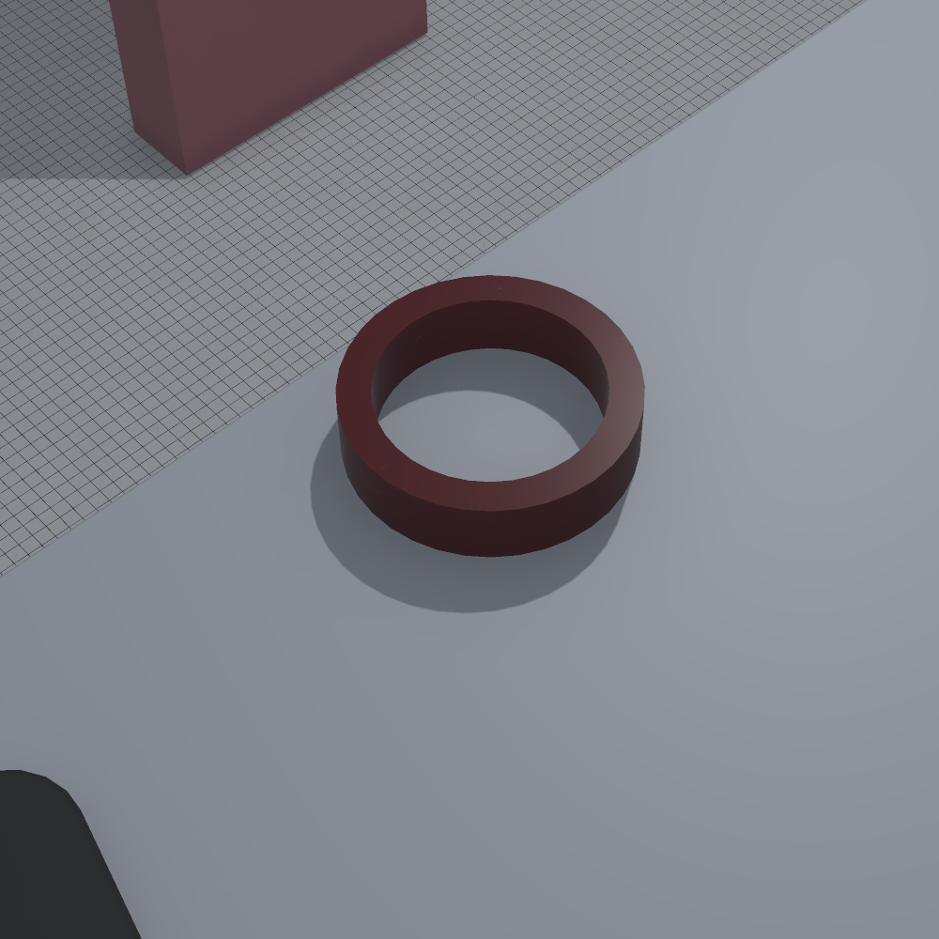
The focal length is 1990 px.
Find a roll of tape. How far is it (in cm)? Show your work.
Pixel: (481, 326)
Endpoints: (339, 428), (643, 403)
Span in the image = √((643 - 339)² + (428 - 403)²) = 305 px
Actual span ≈ 9.6 cm
Depth = focal length × actual span / span in the image = 1990 × 9.6 / 305 = 62.6 cm
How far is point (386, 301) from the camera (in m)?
1.536
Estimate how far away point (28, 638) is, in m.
0.608
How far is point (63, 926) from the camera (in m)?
0.538
